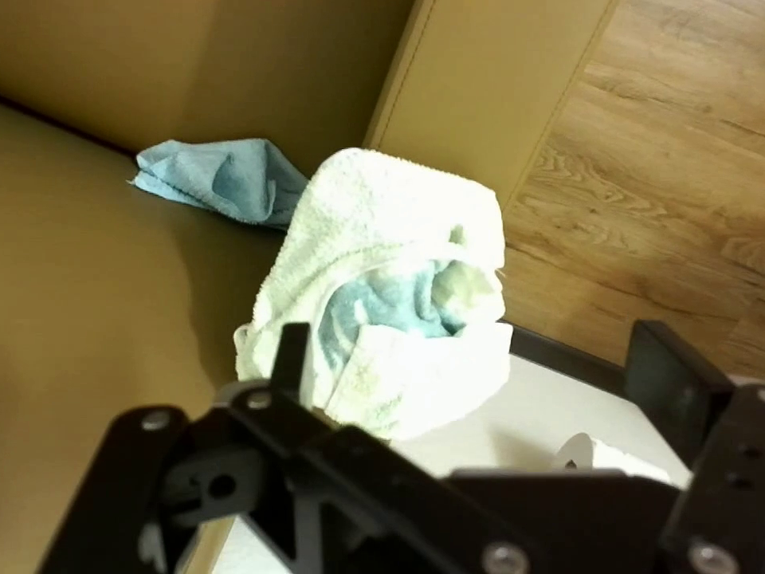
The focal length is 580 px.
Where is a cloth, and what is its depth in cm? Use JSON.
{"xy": [393, 191], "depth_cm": 32.7}
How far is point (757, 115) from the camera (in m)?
1.002
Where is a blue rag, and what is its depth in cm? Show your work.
Position in the image: (217, 180)
Edges: (209, 209), (231, 140)
Span in pixels = √((231 - 209)² + (209 - 140)²) = 72 px
Actual span ≈ 7.9 cm
Distance = focal length · actual span / span in pixels = 580 · 7.9 / 72 = 63.6 cm
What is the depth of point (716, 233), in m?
1.096
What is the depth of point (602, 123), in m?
1.044
